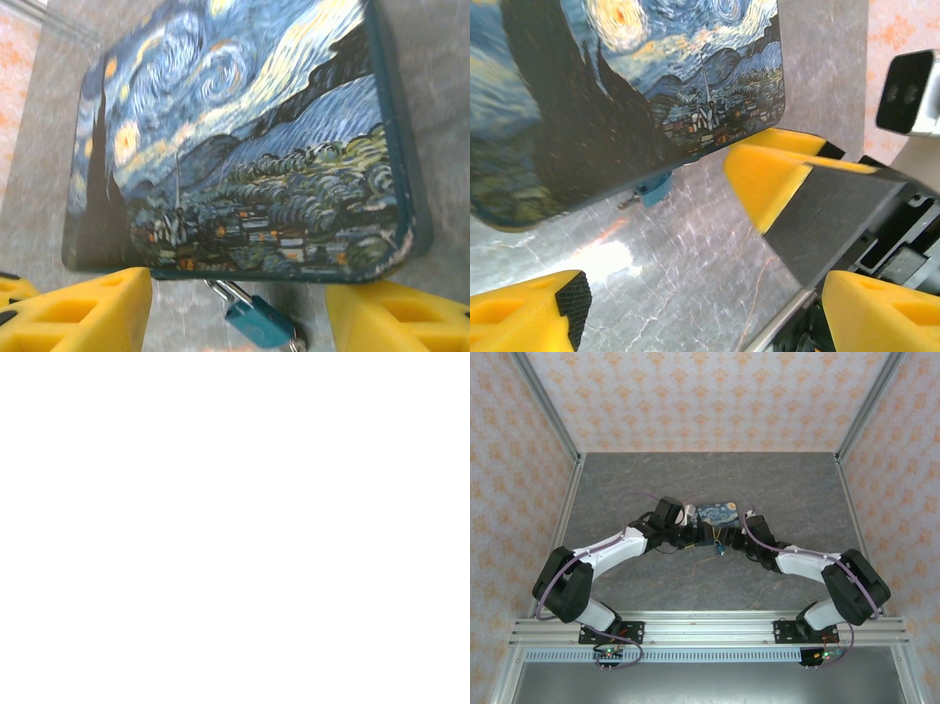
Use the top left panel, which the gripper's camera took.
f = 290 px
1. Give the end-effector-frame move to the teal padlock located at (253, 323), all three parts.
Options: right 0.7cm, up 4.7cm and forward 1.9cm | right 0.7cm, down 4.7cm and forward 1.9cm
right 0.7cm, down 4.7cm and forward 1.9cm
